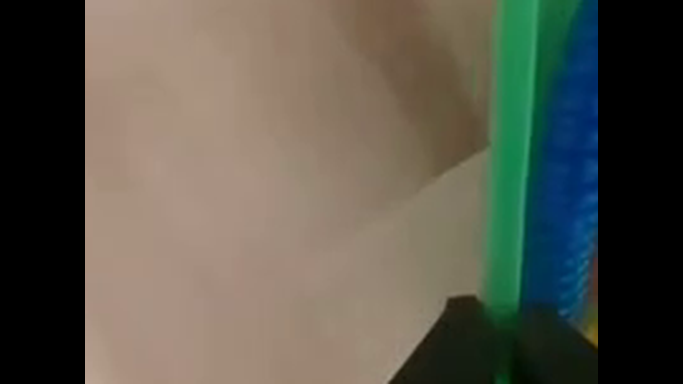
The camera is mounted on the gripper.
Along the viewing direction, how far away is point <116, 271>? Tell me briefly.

Point <116, 271> sits about 15.9 centimetres away.

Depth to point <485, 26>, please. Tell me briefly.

About 14.4 centimetres from the camera.

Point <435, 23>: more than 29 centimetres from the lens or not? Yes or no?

No.

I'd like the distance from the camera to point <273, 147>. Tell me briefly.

The camera is 15.1 centimetres from point <273, 147>.

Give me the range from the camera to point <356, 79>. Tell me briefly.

I'd say 14.7 centimetres.

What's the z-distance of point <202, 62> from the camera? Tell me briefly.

That's 14.4 centimetres.

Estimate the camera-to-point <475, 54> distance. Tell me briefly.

It's about 14.6 centimetres away.

